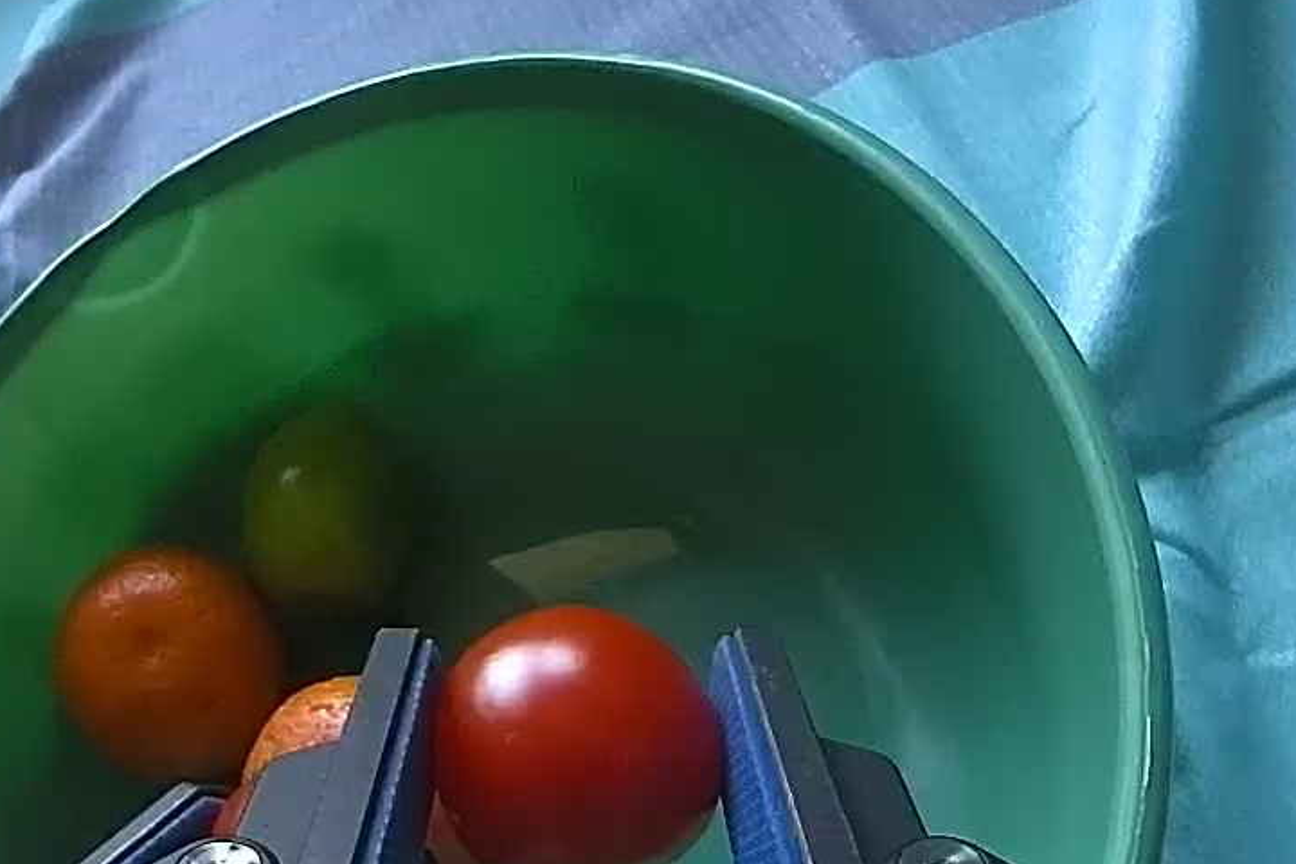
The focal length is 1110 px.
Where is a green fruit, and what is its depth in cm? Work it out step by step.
Pixel: (330, 501)
Edges: (328, 405), (328, 607)
Size in pixels = 607 - 405 = 202 px
Real size ~ 4.0 cm
Distance = focal length * real size / size in pixels = 1110 * 4.0 / 202 = 22.0 cm
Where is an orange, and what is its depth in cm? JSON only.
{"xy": [170, 663], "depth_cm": 18.6}
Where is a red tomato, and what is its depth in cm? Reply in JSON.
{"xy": [580, 753], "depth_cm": 10.7}
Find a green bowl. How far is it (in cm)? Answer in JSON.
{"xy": [699, 369], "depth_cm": 20.3}
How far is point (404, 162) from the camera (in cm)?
19.2
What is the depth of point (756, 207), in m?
0.16
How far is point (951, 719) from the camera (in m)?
0.15
